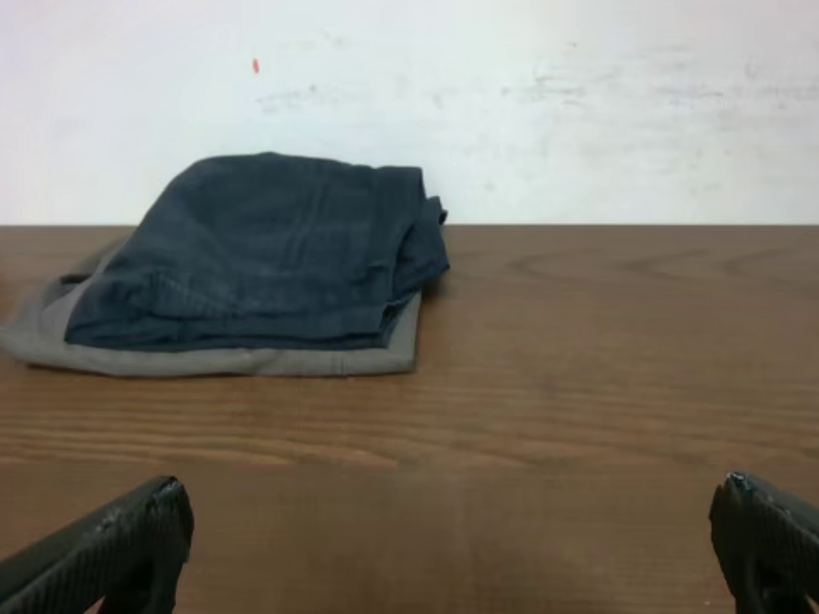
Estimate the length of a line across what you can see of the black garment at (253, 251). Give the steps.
True span ≈ 24.6 cm
Edges: (117, 253), (443, 250)
Apparent span = sqrt((443 - 117)^2 + (253 - 250)^2) = 326 px
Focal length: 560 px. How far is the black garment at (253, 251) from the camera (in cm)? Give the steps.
Distance from the camera = focal length * true span / apparent span = 560 * 24.6 / 326 = 42.3 cm
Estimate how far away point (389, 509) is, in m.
0.29
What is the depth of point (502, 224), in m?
0.61
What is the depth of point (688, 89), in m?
0.54
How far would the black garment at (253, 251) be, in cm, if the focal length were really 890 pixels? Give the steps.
Distance from the camera = focal length * true span / apparent span = 890 * 24.6 / 326 = 67.2 cm
